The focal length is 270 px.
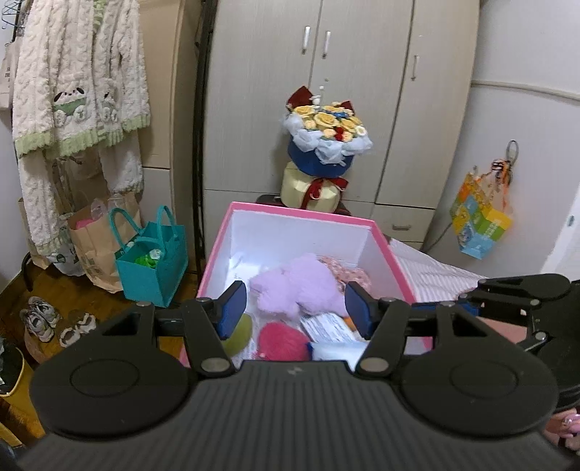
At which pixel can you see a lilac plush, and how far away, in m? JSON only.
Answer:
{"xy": [304, 282], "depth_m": 0.292}

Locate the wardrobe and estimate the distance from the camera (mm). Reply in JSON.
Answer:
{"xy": [326, 72], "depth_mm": 824}

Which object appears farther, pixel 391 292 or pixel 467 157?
pixel 467 157

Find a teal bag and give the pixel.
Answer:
(152, 261)

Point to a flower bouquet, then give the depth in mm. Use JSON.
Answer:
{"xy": [324, 145], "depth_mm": 676}

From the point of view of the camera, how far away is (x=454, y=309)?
3.32 inches

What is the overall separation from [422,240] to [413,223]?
5.25 inches

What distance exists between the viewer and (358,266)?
39.7 centimetres

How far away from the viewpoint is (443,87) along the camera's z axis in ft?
2.838

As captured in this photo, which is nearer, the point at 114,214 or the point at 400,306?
the point at 400,306

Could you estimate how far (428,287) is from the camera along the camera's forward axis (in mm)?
418

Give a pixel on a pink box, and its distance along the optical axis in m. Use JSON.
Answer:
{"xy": [384, 242], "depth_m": 0.327}

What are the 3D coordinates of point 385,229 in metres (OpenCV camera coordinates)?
(0.422, 0.025, 1.182)

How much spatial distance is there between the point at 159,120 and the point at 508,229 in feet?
4.420

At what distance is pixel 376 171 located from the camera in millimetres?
1032

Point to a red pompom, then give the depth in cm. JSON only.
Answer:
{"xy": [282, 342], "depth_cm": 25.5}

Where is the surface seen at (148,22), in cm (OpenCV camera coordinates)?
(-55.3, -77.1, 70.7)

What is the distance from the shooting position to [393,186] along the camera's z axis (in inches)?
42.30

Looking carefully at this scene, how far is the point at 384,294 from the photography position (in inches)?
11.92

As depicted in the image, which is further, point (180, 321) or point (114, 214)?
point (114, 214)

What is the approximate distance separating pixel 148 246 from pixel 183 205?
34.2 centimetres

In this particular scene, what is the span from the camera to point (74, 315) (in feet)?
2.702

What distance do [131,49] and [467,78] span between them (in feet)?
4.282
